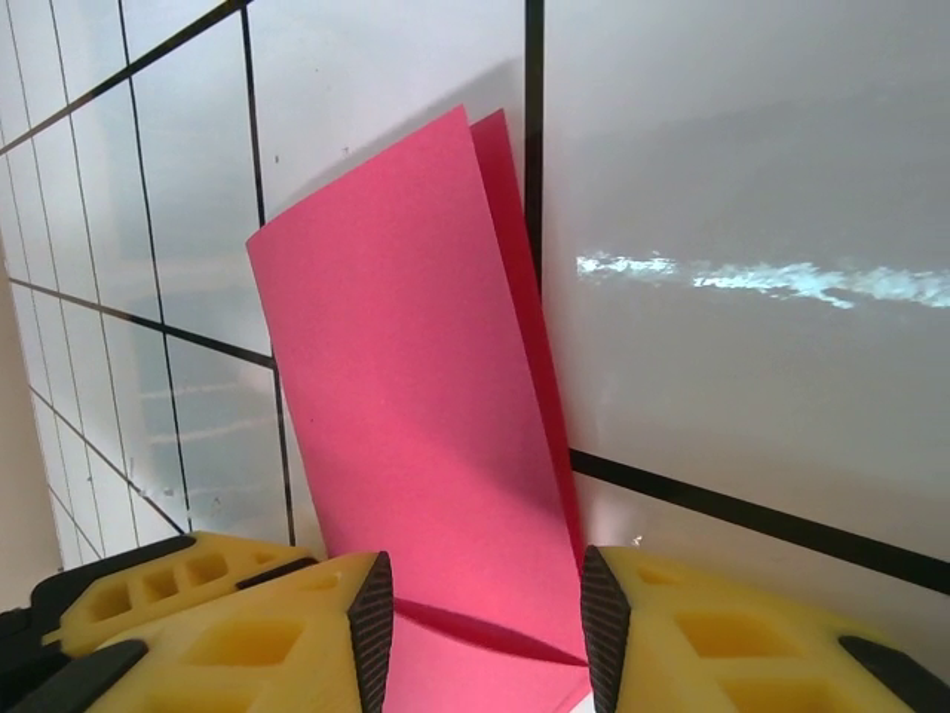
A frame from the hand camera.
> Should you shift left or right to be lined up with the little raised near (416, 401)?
left
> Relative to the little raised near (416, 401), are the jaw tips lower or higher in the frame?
lower
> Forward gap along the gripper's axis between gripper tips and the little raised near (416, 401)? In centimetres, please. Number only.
4.4
